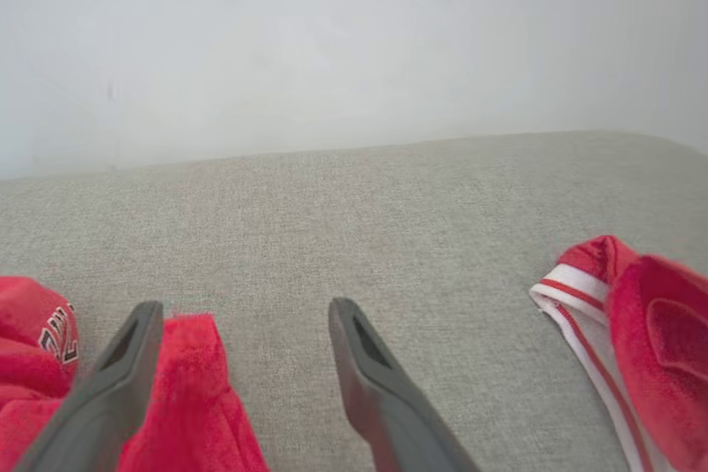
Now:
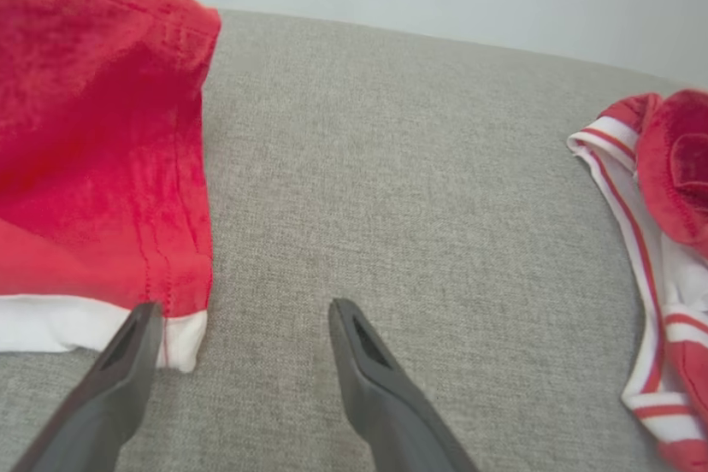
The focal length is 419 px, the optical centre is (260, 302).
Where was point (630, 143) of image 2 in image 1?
[599, 295]
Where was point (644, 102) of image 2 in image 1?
[603, 246]
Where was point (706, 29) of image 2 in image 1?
[649, 47]
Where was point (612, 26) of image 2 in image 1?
[551, 69]
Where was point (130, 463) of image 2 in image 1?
out of view
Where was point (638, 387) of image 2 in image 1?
out of view
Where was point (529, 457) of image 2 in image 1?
out of view
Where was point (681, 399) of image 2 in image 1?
out of view
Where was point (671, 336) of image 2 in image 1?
out of view
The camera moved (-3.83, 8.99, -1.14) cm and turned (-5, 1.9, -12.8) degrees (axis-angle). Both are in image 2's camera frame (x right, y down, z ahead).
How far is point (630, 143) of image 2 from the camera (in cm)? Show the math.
Same point in image 1: (599, 295)
Lens distortion: too large to triangulate
Depth by eye ~ 19.4 cm
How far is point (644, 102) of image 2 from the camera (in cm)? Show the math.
Same point in image 1: (603, 246)
Lens distortion: too large to triangulate
Depth by eye ~ 19.3 cm
